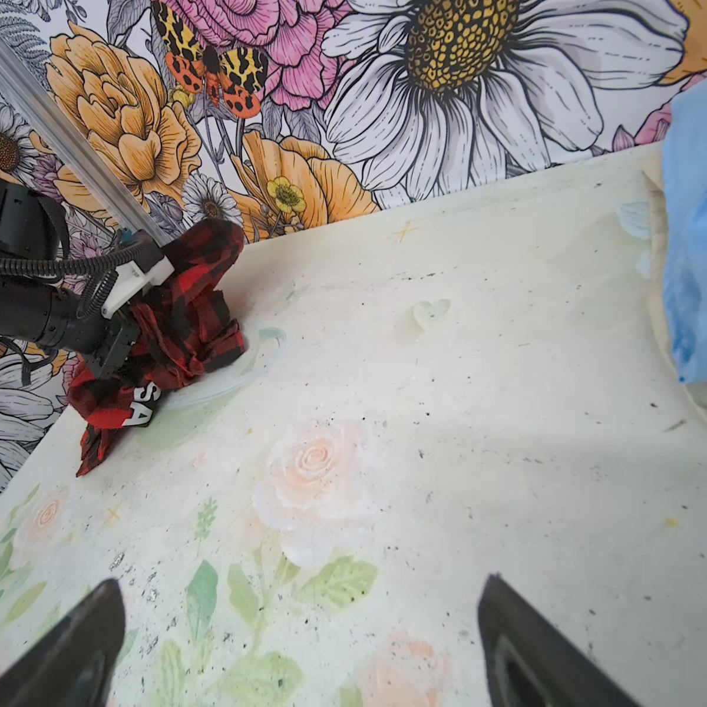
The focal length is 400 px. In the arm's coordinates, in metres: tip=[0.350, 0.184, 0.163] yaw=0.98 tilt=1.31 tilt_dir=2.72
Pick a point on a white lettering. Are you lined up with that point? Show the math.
White lettering: pixel (141, 410)
Spot straight below the gripper: (464, 698)
Error right in the picture ≈ -0.294 m
Error up in the picture ≈ 0.276 m
Picture right, in the arm's axes = (cos(yaw), sin(yaw)) = (cos(0.98), sin(0.98)) = (0.557, 0.830)
Picture up, in the arm's axes = (-sin(yaw), cos(yaw)) = (-0.830, 0.557)
Move = error right × picture right + error up × picture up = -0.294 × (0.557, 0.830) + 0.276 × (-0.830, 0.557) = (-0.393, -0.090) m
Target = tip + move = (0.350, 0.184) + (-0.393, -0.090) = (-0.043, 0.094) m
Length of the move = √((-0.393)² + (-0.090)²) = 0.403 m
Lined up (within 0.02 m)? 0.403 ≥ 0.02, so no
